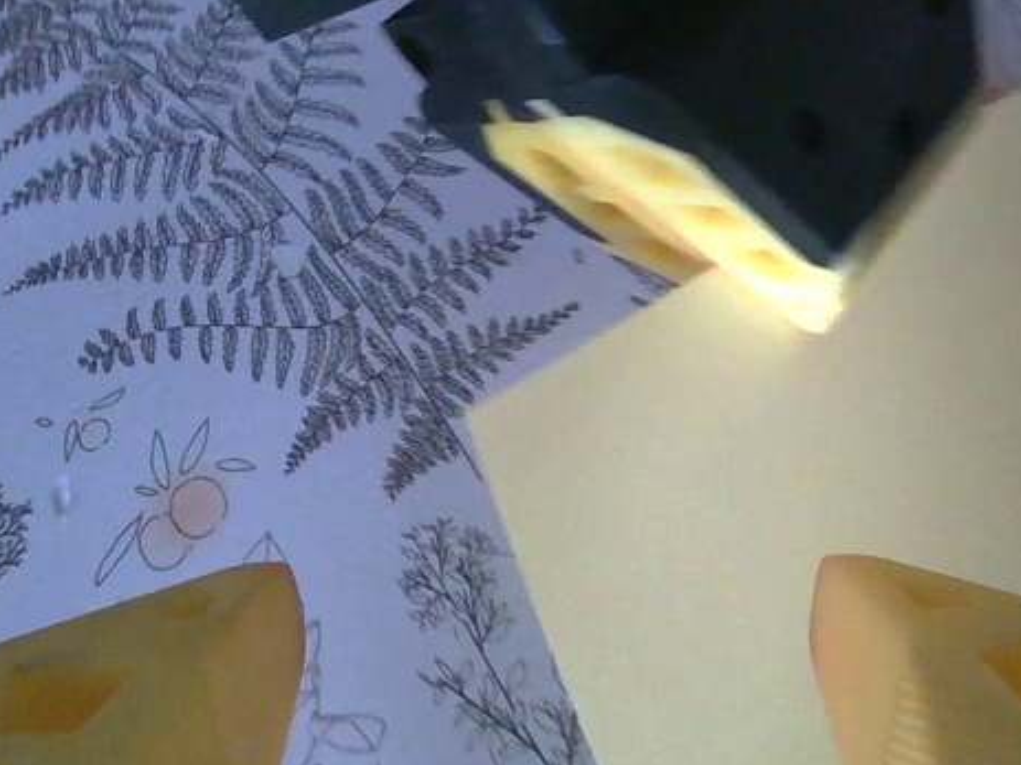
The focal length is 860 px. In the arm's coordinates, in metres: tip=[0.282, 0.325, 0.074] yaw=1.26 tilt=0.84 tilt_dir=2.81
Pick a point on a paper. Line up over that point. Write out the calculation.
Paper: pixel (1019, 413)
Going straight down, the gripper lands at: (549, 615)
Offset right in the image ≈ 0.087 m
Offset up in the image ≈ 0.033 m
Image right, in the arm's axes = (cos(yaw), sin(yaw)) = (cos(1.26), sin(1.26)) = (0.306, 0.952)
Image up, in the arm's axes = (-sin(yaw), cos(yaw)) = (-0.952, 0.306)
Move = offset right · image right + offset up · image up = 0.087 · (0.306, 0.952) + 0.033 · (-0.952, 0.306) = (-0.005, 0.093) m
New position = tip + move = (0.282, 0.325) + (-0.005, 0.093) = (0.277, 0.418) m
Distance to move = √((-0.005)² + 0.093²) = 0.093 m
Lined up before the move (within 0.02 m)? 0.093 ≥ 0.02, so no
